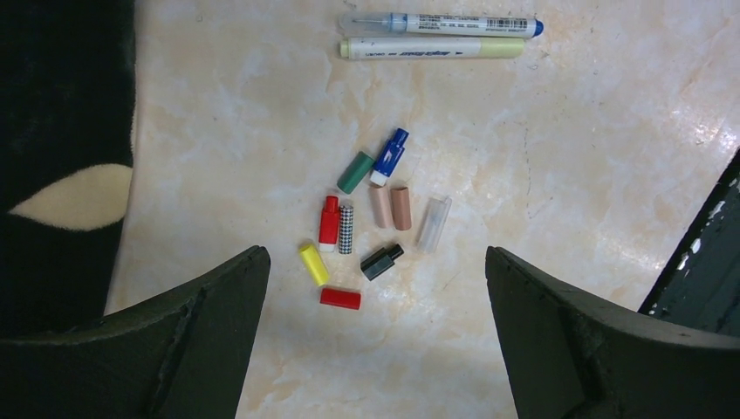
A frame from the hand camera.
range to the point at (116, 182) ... 24 cm
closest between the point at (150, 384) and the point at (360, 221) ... The point at (150, 384)
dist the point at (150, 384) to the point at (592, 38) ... 31 cm
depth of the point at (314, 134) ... 26 cm
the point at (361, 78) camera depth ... 26 cm
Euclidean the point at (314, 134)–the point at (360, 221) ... 7 cm
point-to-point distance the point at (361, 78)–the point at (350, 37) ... 3 cm
